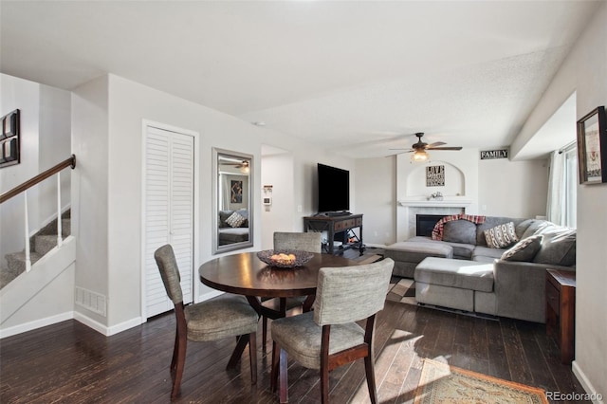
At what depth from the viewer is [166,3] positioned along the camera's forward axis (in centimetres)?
169

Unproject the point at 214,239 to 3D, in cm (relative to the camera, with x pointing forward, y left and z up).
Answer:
(361, 113, -48)

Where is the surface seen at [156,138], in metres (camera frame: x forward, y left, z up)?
(3.00, 1.56, 0.67)

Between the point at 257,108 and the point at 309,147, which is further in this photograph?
the point at 309,147

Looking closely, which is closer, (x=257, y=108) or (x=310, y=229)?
(x=257, y=108)

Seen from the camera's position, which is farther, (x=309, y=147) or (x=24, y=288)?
(x=309, y=147)

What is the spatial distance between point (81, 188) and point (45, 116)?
1.57m

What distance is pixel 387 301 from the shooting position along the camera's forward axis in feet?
11.7

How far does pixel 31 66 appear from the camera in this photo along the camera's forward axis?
251cm

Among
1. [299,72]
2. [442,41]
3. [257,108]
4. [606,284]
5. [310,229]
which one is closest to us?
[606,284]

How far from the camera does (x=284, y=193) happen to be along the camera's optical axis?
5289 mm

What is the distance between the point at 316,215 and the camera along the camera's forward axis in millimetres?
5727

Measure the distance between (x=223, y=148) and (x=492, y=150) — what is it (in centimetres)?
573

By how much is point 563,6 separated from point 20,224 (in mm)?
5879

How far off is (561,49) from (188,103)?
3.52 metres

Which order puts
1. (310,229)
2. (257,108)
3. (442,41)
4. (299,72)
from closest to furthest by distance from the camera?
1. (442,41)
2. (299,72)
3. (257,108)
4. (310,229)

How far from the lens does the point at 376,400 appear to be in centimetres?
166

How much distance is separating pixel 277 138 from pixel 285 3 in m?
3.06

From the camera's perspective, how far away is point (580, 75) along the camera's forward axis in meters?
1.96

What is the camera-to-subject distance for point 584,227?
6.12 feet

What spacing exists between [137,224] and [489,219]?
596 cm

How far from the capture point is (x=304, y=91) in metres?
3.05

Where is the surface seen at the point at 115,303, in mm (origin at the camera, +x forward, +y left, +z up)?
(2676, 1784, -957)
